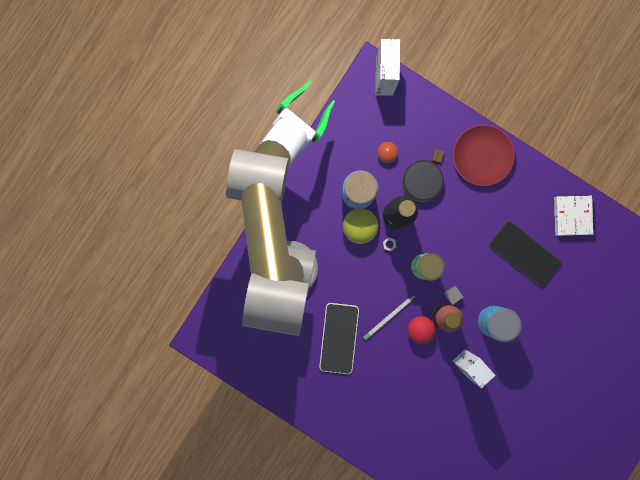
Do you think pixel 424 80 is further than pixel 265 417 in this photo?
No

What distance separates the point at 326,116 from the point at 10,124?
128.4 centimetres

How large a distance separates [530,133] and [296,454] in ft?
3.762

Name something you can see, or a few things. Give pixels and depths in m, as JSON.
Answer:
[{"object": "can", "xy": [428, 266], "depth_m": 1.771}, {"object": "jar", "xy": [359, 189], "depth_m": 1.772}]

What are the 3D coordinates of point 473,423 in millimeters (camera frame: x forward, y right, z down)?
(1896, 321, 383)

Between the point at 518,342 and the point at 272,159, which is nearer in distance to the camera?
the point at 272,159

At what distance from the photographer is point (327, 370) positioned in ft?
6.205

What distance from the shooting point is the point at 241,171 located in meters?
1.530

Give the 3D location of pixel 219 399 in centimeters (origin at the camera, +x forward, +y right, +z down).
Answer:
(261.3, -28.9, 45.9)

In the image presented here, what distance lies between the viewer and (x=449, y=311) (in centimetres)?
179.6

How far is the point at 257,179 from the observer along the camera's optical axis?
5.019 ft

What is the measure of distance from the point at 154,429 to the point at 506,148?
1342mm

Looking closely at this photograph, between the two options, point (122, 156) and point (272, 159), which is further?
point (122, 156)

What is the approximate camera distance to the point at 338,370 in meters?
1.891

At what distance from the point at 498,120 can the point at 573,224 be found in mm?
814

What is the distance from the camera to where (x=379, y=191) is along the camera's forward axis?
6.262 ft

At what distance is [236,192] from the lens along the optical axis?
1545 mm

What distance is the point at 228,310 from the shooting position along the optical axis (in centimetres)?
190.3
